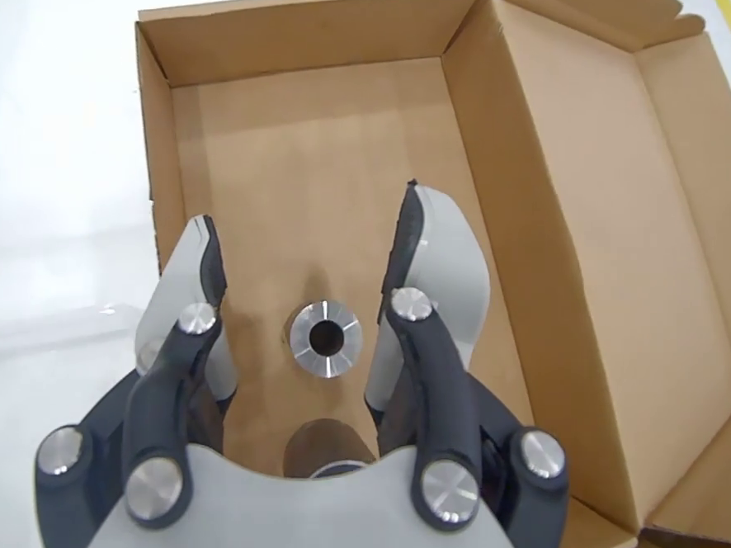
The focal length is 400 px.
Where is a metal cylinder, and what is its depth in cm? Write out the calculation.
Location: (323, 334)
Opposite edges: (313, 302), (338, 375)
Size in the image = sqrt((338 - 313)^2 + (375 - 302)^2) = 77 px
Actual size ≈ 4.3 cm
Depth = focal length * actual size / size in the image = 400 * 4.3 / 77 = 22.3 cm
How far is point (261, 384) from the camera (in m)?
0.238
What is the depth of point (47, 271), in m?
0.243
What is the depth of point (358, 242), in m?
0.261
